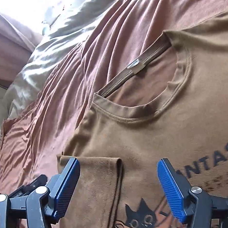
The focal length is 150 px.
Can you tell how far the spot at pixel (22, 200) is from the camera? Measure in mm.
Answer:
68 millimetres.
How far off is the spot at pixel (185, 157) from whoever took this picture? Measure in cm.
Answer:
13.0 centimetres.
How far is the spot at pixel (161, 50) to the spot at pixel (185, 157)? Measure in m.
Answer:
0.141 metres.
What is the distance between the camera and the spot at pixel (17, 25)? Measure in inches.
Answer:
29.5 inches.
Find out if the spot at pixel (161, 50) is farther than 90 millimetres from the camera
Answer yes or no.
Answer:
Yes.
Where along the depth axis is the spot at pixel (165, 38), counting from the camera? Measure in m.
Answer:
0.183 metres.
